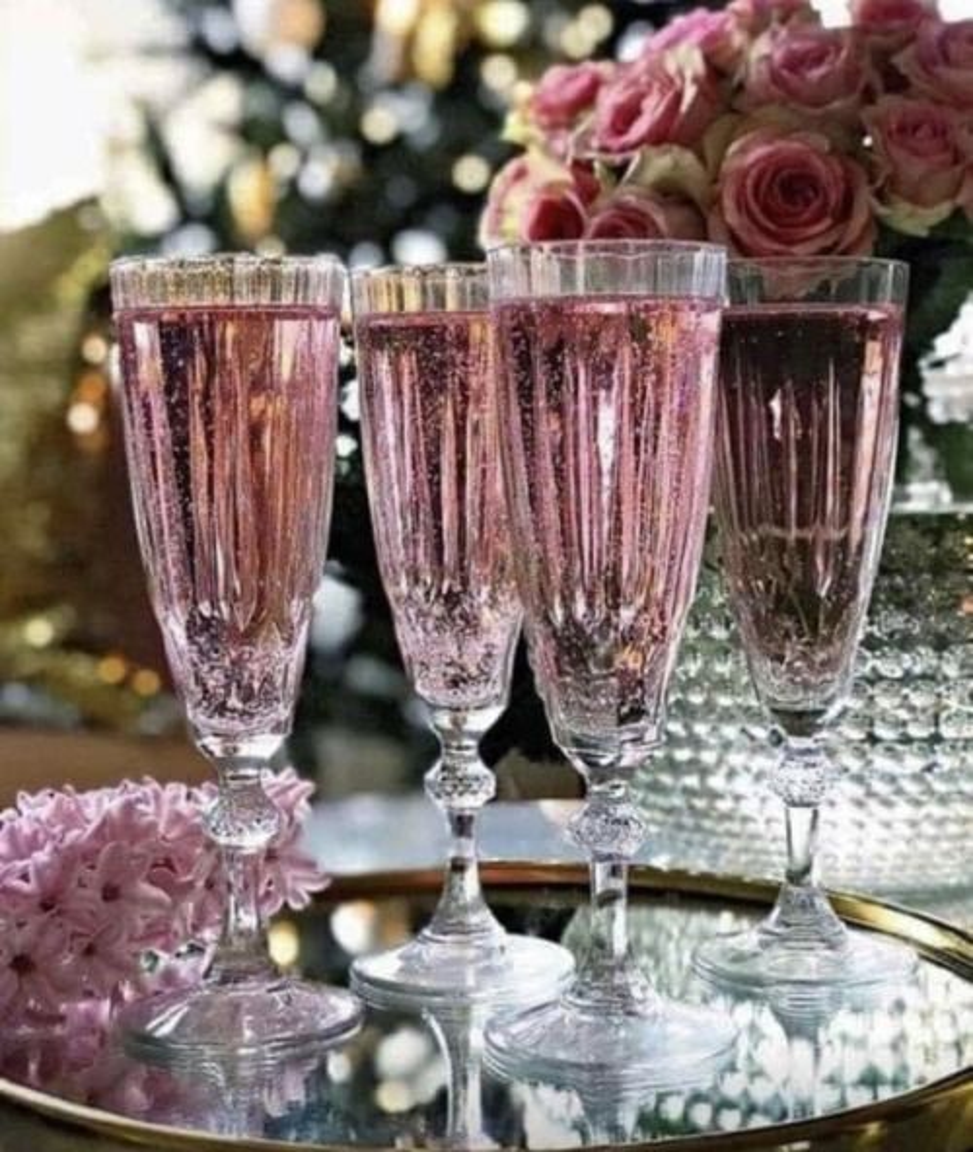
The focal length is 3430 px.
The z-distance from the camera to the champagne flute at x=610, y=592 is 82.3 centimetres.
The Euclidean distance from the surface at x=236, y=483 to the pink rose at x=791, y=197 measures 26.0 centimetres.
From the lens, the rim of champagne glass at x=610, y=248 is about 81.3 centimetres away.
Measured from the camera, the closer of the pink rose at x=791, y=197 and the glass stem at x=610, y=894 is the glass stem.
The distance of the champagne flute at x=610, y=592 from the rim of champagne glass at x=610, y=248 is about 8.2 centimetres.
